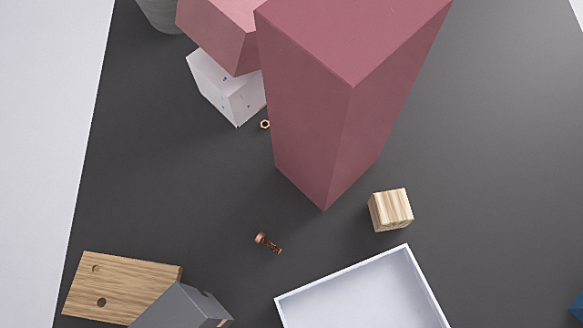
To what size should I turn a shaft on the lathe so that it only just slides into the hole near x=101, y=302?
About 0.8 cm
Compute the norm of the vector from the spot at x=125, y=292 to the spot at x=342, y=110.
About 26.6 cm
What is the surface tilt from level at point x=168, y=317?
About 0 degrees
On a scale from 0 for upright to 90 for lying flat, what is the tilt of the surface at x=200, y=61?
About 90 degrees
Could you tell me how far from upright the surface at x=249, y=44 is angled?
About 0 degrees
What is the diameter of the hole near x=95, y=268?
About 0.7 cm
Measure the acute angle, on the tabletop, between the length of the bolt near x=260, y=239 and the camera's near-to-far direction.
About 53 degrees
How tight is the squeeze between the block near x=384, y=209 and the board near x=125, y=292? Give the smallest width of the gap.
About 18.7 cm
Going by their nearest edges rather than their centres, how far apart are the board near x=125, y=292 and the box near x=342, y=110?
About 13.3 cm
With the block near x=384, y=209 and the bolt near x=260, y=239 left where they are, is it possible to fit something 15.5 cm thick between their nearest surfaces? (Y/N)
N
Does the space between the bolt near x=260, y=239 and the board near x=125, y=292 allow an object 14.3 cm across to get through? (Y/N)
N
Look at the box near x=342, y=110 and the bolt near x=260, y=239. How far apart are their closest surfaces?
About 5.5 cm
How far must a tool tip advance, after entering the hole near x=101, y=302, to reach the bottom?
About 0.8 cm
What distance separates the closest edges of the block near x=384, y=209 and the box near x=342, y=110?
About 2.4 cm
